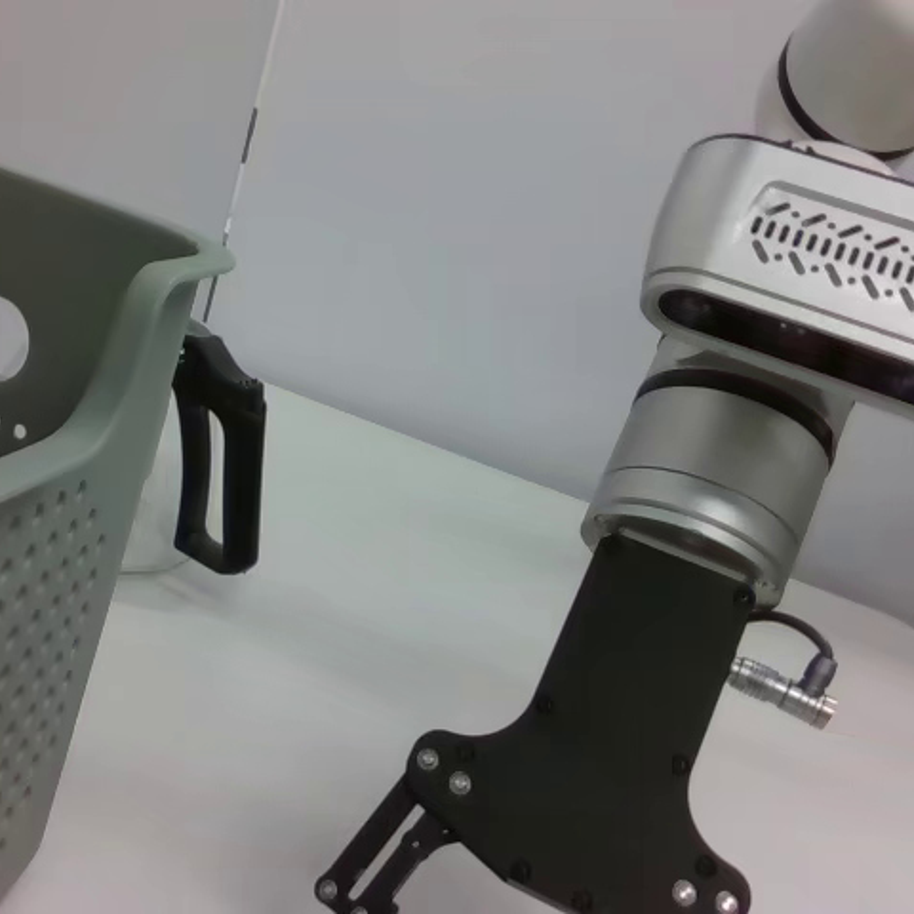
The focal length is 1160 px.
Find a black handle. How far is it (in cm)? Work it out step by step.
Position in the image: (212, 385)
Edge pixels: (219, 337), (219, 572)
Apparent size = 572 - 337 = 235 px
Real size ~ 10.9 cm
Depth = focal length * real size / apparent size = 1160 * 10.9 / 235 = 53.8 cm
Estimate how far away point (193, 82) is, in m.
0.808
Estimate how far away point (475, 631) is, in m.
0.604
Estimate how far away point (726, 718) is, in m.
0.591
